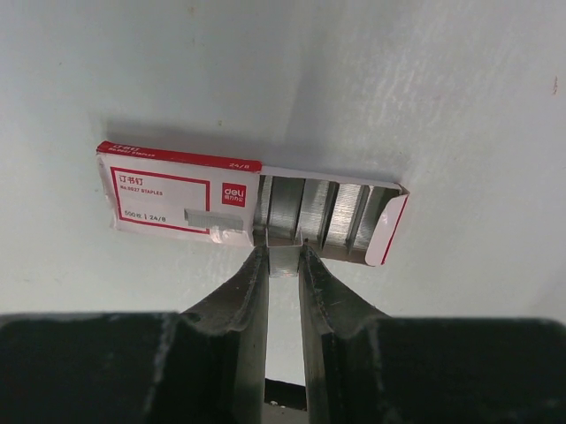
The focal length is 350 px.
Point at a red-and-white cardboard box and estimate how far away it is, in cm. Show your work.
Pixel: (186, 196)
Edge pixels: (242, 245), (253, 160)
Apparent size = √((253 - 242)² + (245 - 160)²) = 86 px
Real size ≈ 3.9 cm
Distance = focal length · real size / apparent size = 350 · 3.9 / 86 = 15.9 cm
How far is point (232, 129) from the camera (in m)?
0.140
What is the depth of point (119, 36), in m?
0.125
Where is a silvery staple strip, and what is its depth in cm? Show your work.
Pixel: (197, 218)
Edge pixels: (185, 217), (242, 223)
Apparent size = √((242 - 185)² + (223 - 217)²) = 57 px
Real size ≈ 2.5 cm
Distance = focal length · real size / apparent size = 350 · 2.5 / 57 = 15.4 cm
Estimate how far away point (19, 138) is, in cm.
14.9
